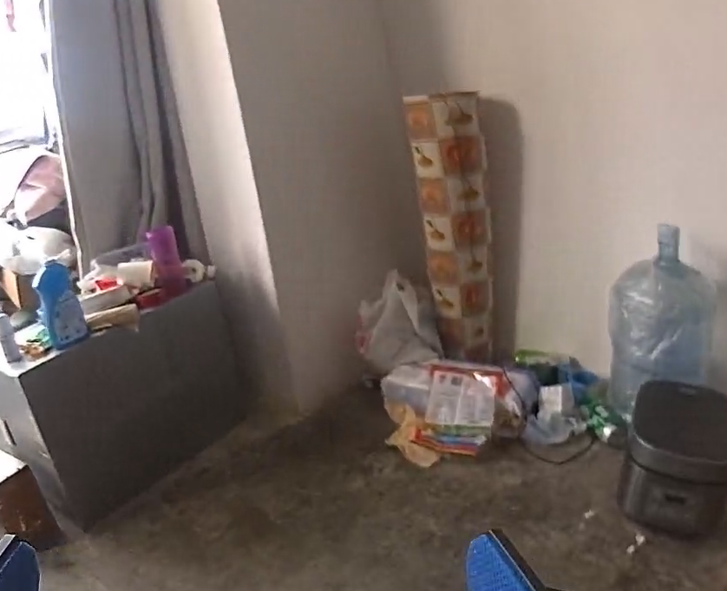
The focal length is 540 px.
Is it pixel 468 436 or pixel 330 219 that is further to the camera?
pixel 330 219

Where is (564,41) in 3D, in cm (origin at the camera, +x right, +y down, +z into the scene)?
(53.5, -66.1, 119.2)

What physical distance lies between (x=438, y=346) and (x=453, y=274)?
0.700 feet

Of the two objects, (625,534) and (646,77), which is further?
(646,77)

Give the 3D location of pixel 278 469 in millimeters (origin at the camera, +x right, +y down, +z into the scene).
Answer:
(-190, 397, 1168)

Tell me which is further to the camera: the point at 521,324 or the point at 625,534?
the point at 521,324

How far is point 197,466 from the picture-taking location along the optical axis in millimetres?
1199

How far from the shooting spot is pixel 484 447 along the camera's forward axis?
116.2cm

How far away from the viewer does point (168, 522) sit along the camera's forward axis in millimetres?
997

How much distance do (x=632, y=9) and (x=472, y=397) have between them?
1042 millimetres

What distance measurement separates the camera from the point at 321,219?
1.38m

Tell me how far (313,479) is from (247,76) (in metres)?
0.94

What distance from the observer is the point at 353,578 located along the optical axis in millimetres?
826

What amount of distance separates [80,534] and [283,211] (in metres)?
0.90

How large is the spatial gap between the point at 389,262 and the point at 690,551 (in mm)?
1109

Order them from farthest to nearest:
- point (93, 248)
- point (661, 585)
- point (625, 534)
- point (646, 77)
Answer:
point (93, 248)
point (646, 77)
point (625, 534)
point (661, 585)

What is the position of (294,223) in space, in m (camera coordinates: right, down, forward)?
(-0.167, -0.181, 1.322)

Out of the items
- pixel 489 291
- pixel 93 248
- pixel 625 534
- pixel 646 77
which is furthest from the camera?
pixel 489 291

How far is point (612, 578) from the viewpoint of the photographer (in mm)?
753

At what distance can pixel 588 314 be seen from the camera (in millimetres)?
1391

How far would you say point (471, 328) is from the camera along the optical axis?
4.877ft

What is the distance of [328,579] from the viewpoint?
827 mm

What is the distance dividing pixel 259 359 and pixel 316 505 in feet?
1.64
